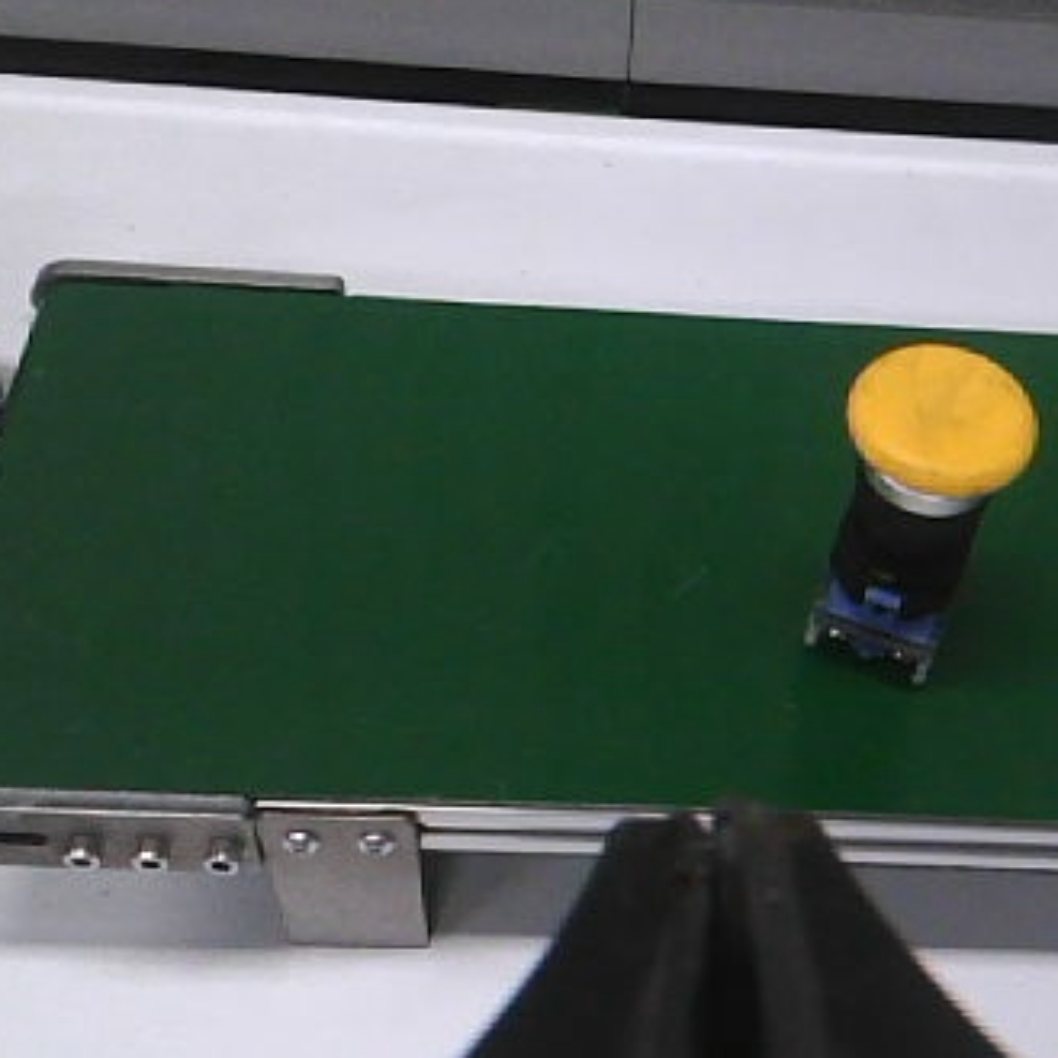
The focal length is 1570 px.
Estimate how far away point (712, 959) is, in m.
0.107
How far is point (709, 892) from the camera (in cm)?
10.8
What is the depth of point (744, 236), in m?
0.544
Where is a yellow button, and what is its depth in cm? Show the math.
Location: (940, 419)
Endpoints: (849, 396), (1036, 443)
Apparent size = sqrt((1036 - 849)**2 + (443 - 396)**2) = 193 px
True size ~ 3.7 cm
Distance = focal length * true size / apparent size = 1570 * 3.7 / 193 = 30.1 cm
